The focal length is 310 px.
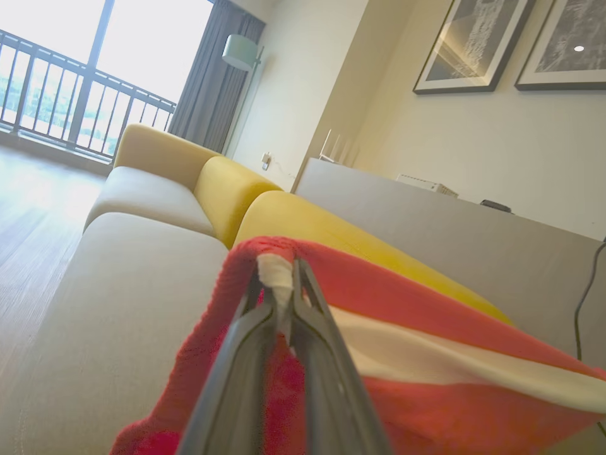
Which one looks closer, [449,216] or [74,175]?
[449,216]

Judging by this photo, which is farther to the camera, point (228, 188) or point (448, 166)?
point (228, 188)

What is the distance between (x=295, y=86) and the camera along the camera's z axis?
6.915 ft

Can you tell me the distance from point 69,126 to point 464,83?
309.2 centimetres

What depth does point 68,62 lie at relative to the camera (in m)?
2.44

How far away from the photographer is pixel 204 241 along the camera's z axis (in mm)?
1291

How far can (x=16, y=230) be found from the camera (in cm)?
136.2

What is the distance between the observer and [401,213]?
110.5 centimetres

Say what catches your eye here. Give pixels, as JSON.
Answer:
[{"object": "garment", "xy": [401, 297]}, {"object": "white band", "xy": [445, 360]}]

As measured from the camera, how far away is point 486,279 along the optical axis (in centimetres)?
82.2

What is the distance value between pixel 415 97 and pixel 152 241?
138.8 cm

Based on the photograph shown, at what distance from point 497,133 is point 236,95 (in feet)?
8.43

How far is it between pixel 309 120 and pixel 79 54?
89.27 inches

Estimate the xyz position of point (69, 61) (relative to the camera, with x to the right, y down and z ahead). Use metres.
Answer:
(-2.023, -1.439, 2.438)

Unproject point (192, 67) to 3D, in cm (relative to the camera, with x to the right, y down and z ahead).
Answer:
(-105.8, -154.0, 284.9)

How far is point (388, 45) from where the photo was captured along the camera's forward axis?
5.815 feet

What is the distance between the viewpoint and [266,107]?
95.33 inches

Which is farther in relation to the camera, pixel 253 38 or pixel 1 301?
pixel 253 38
